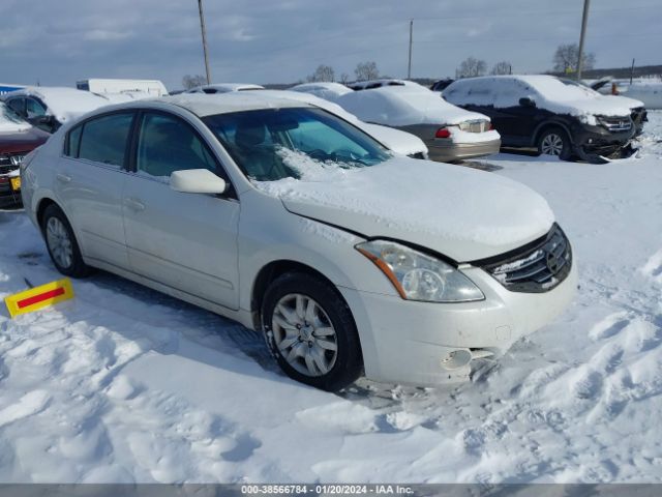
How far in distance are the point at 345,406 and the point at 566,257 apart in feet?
5.21

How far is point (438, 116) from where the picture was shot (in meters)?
9.24

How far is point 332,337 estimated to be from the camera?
3008 mm

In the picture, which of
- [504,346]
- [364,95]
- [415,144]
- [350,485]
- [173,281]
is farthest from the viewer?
[364,95]

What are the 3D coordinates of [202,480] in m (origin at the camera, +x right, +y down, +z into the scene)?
(-0.55, 1.00, 2.43)

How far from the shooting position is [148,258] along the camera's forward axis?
12.9 feet

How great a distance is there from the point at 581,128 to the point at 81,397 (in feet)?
30.6

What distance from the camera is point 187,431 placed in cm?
276

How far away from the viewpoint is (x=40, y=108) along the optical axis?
11945 mm

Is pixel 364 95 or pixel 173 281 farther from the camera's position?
pixel 364 95

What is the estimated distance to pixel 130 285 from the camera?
188 inches

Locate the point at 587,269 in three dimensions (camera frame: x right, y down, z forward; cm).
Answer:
(214, 18, 475)

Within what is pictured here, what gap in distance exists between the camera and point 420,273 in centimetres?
278

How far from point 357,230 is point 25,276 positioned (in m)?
3.51

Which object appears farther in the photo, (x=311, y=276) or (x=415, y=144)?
(x=415, y=144)

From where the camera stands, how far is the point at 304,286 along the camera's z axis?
2994 millimetres

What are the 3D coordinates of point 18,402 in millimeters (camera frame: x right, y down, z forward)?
(-1652, 811, 2996)

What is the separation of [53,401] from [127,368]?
16.6 inches

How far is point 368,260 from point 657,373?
1.81 meters

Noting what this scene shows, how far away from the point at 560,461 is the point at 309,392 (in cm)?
127

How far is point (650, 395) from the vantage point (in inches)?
118

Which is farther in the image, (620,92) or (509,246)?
(620,92)

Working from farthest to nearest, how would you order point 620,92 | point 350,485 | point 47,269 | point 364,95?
point 620,92, point 364,95, point 47,269, point 350,485
